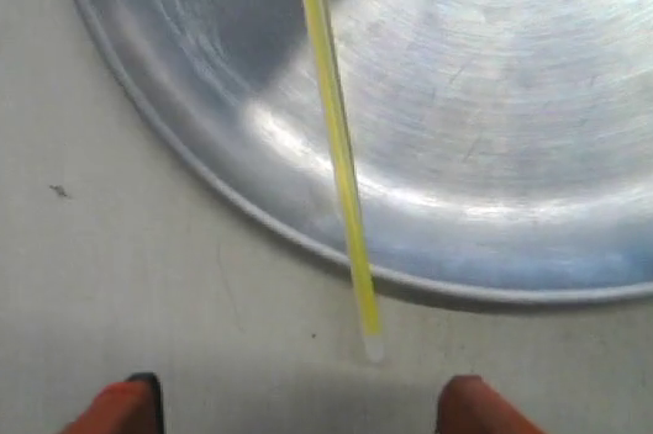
Which way must the camera pan, right or left, for the plate at (x=498, y=171) to arrive at the middle of the frame? Answer: Right.
If I poke the plate at (x=498, y=171) on its right side, will it slide toward the centre of the photo? Answer: Yes.
